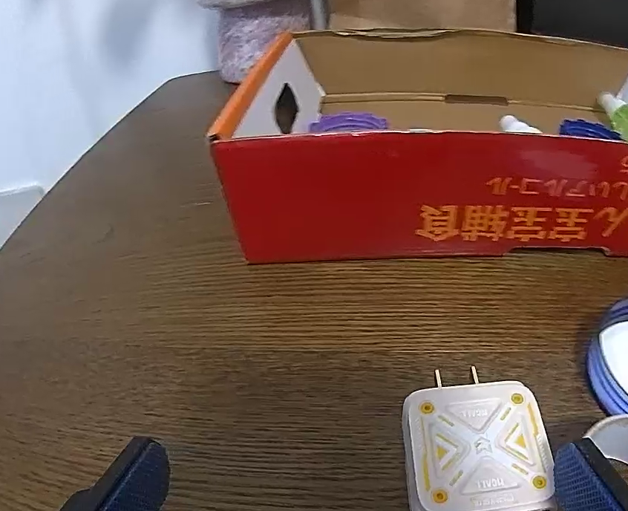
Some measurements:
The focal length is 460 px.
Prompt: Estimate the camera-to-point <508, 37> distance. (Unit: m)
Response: 0.337

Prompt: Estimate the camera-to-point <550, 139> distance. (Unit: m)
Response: 0.166

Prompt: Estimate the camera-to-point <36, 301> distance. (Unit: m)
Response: 0.236

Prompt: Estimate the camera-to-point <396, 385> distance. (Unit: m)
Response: 0.166

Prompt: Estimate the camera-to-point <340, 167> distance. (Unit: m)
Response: 0.188

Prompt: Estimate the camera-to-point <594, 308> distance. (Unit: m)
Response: 0.182

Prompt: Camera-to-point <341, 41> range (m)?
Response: 0.360

